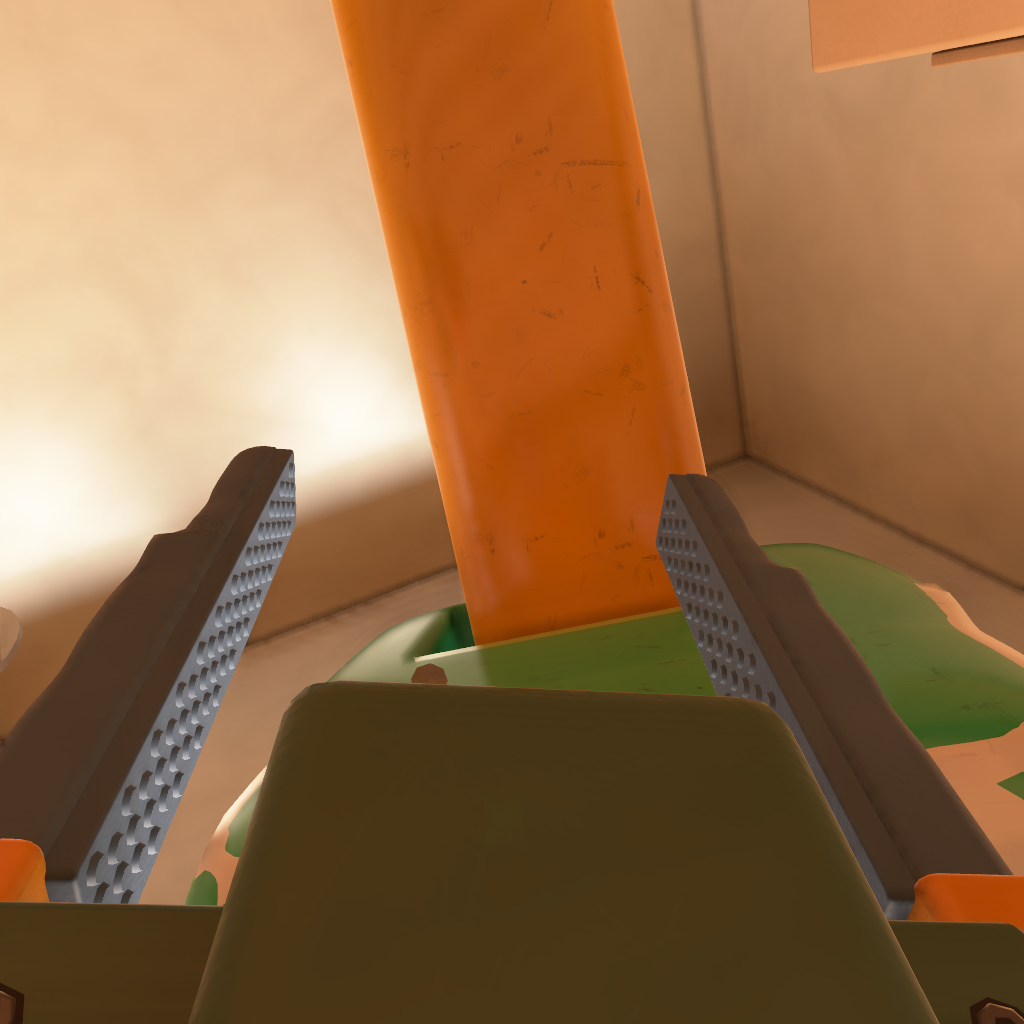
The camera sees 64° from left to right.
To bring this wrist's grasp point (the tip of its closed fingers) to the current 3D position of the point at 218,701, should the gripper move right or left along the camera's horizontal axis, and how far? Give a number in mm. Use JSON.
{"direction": "left", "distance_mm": 35}

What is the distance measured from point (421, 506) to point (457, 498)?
3223 mm

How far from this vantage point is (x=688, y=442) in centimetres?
35.8

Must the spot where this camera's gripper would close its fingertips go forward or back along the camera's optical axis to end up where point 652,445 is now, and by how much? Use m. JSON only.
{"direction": "forward", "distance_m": 0.184}

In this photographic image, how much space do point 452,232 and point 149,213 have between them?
2929 millimetres

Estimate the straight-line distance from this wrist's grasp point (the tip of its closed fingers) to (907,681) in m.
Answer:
0.13

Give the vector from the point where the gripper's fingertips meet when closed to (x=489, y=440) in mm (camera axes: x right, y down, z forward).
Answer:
(-3, -28, 188)

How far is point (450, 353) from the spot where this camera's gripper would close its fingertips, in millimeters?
200

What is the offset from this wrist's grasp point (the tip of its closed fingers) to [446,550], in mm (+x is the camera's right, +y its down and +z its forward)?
(-289, 176, 3516)

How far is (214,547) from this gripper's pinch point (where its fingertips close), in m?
0.06

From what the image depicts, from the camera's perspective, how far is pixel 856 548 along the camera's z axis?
3.12 m

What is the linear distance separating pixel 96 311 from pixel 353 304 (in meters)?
0.91

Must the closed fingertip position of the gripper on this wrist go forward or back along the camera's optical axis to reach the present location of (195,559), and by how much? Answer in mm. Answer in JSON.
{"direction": "back", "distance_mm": 49}

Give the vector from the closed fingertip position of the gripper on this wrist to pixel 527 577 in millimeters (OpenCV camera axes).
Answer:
(13, 32, 192)

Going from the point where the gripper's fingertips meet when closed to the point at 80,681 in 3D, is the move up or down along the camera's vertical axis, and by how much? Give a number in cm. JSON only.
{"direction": "down", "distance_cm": 2.3}

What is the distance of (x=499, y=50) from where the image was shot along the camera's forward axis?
0.34m

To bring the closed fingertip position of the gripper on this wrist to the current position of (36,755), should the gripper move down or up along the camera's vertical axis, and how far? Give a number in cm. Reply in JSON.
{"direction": "down", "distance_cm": 2.8}

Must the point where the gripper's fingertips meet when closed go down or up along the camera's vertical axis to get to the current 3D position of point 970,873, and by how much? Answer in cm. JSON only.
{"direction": "down", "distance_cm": 3.9}

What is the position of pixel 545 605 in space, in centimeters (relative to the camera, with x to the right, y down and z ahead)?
(1.5, 4.1, 36.1)

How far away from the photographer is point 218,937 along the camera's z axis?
0.116 ft
